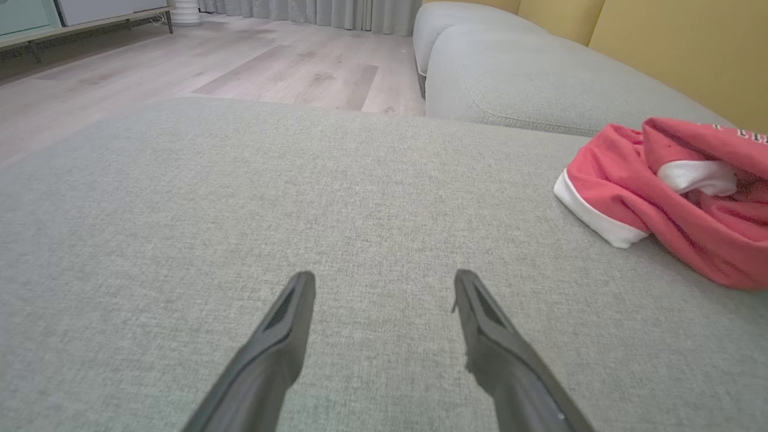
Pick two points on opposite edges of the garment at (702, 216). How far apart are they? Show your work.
Actual size ≈ 8.0 cm
Edges: (692, 268), (721, 126)
Apparent size = √((721 − 692)² + (268 − 126)²) = 145 px
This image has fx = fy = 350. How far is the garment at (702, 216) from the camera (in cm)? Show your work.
Distance from the camera = focal length × actual size / apparent size = 350 × 8.0 / 145 = 19.3 cm
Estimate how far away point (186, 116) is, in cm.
33.6
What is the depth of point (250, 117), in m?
0.341
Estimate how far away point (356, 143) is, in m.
0.299
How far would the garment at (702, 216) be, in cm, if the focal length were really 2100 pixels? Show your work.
Distance from the camera = focal length × actual size / apparent size = 2100 × 8.0 / 145 = 115.9 cm
